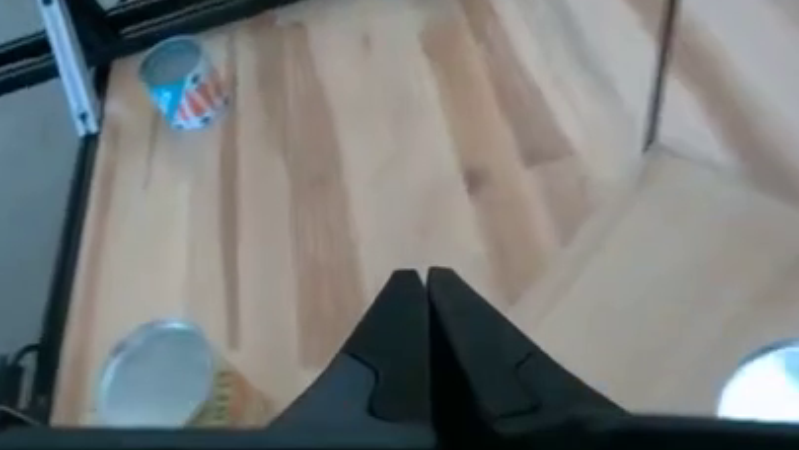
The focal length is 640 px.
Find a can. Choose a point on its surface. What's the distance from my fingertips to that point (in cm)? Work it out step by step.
Where the fingertips would meet: pixel (410, 301), depth ≈ 10.9 cm
Can: pixel (178, 75), depth ≈ 56.4 cm
Forward = object depth - fingertip depth = 56.4 - 10.9 = 45.5 cm
Right of the fingertips ≈ -16.0 cm
Down from the fingertips ≈ -12.1 cm
Total distance = √(forward² + right² + down²) = √(45.5² + (-16.0)² + (-12.1)²) = 49.7 cm
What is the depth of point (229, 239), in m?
0.503
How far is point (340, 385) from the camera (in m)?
0.065
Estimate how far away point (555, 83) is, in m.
0.514
